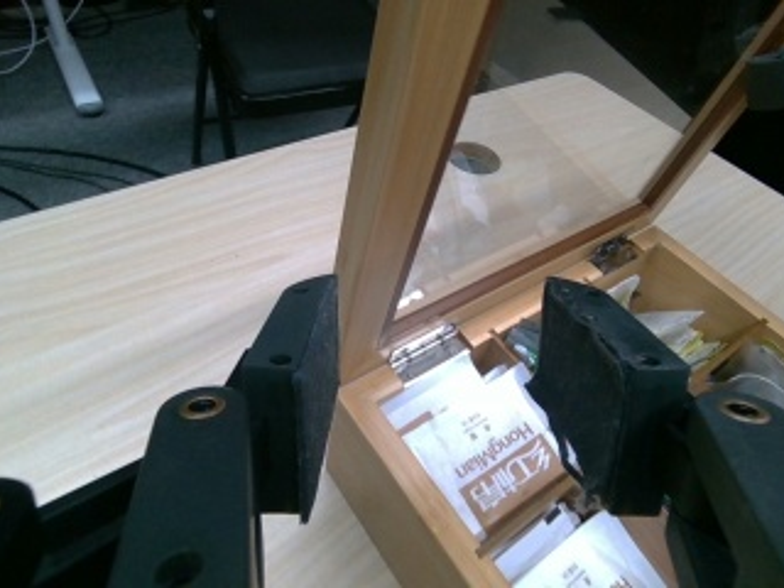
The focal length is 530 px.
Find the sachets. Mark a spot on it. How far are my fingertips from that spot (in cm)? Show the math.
Where the fingertips would meet: at (442, 329), depth ~ 11.4 cm
Sachets: at (488, 461), depth ~ 21.5 cm
Forward = object depth - fingertip depth = 21.5 - 11.4 = 10.1 cm
Right of the fingertips ~ 2.7 cm
Down from the fingertips ~ 6.0 cm
Total distance = sqrt(forward**2 + right**2 + down**2) = sqrt(10.1**2 + 2.7**2 + 6.0**2) = 12.1 cm
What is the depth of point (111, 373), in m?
0.29
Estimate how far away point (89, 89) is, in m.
1.48
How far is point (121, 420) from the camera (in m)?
0.27
